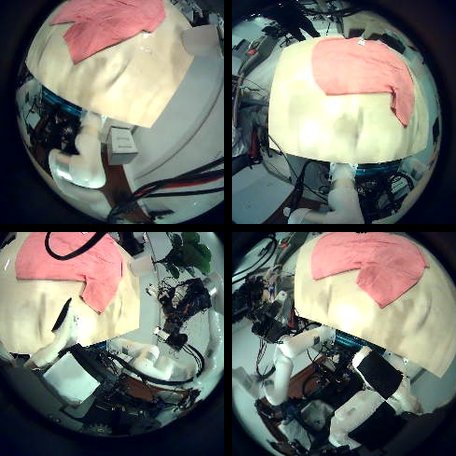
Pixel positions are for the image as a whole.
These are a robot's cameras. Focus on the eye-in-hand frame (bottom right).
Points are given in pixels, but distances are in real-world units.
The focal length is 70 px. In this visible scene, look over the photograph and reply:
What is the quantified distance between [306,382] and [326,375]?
49.8cm

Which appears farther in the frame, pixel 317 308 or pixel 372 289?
pixel 317 308

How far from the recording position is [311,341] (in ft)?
1.154

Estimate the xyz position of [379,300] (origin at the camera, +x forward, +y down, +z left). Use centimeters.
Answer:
(22.5, -16.3, -14.0)

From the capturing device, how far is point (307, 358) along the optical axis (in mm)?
1699

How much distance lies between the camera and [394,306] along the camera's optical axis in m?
0.209

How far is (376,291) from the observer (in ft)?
0.700

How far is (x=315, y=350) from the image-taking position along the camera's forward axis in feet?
6.495

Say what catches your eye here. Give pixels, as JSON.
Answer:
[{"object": "garment", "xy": [374, 260]}]

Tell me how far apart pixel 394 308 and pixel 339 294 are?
24.7 cm

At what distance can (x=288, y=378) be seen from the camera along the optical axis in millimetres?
257

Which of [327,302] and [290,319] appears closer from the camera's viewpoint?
[327,302]

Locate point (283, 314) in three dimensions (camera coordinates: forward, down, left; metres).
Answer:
(0.957, -0.547, 1.129)

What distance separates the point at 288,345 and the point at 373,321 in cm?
38.4

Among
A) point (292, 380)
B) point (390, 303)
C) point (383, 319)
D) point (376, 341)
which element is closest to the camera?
point (390, 303)

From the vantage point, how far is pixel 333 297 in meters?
0.321

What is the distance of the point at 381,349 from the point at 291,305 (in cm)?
161.5

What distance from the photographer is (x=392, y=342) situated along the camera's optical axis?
0.886 feet
